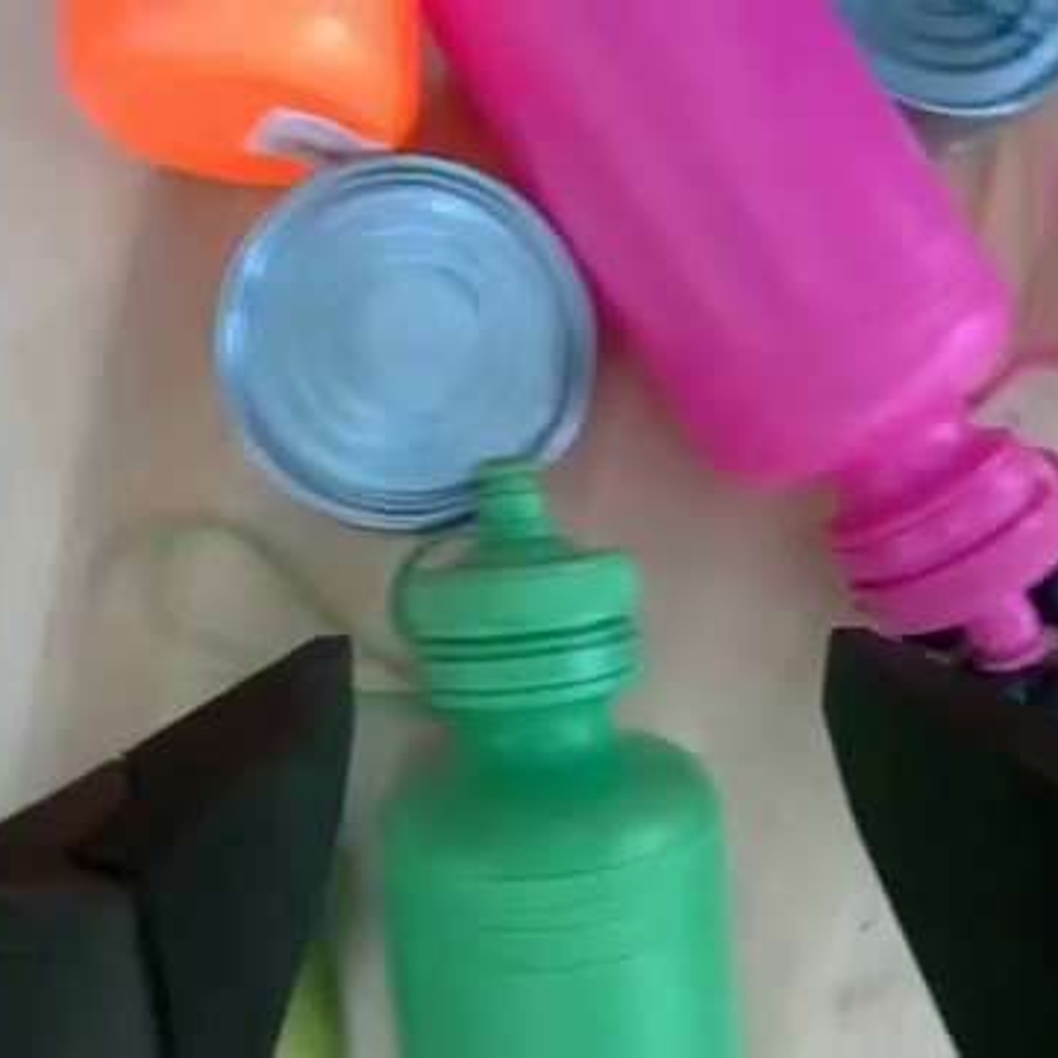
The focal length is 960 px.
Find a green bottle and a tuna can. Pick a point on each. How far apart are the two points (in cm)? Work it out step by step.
Green bottle: pixel (542, 856), depth ≈ 18.0 cm
Tuna can: pixel (404, 342), depth ≈ 21.1 cm
Offset in the image plane ≈ 10.7 cm
Depth offset = 21.1 - 18.0 = 3.1 cm
Straight-line distance = √(offset in the image plane² + depth offset²) = √(10.7² + 3.1²) = 11.1 cm
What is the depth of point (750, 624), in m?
0.25
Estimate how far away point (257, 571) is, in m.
0.24
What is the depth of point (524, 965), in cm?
18.0
